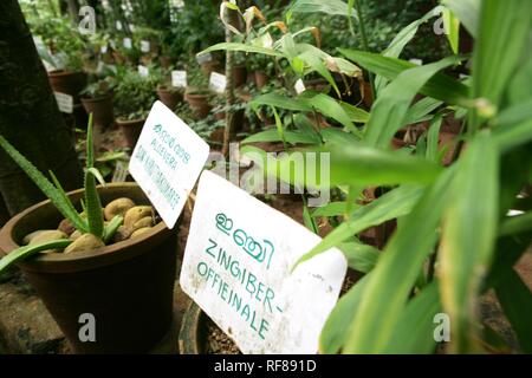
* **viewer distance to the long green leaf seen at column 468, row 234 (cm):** 44
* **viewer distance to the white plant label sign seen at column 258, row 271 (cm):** 71
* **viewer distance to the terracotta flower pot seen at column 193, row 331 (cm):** 80
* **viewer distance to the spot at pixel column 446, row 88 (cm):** 58
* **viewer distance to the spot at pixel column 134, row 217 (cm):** 102
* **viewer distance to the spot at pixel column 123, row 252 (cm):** 88
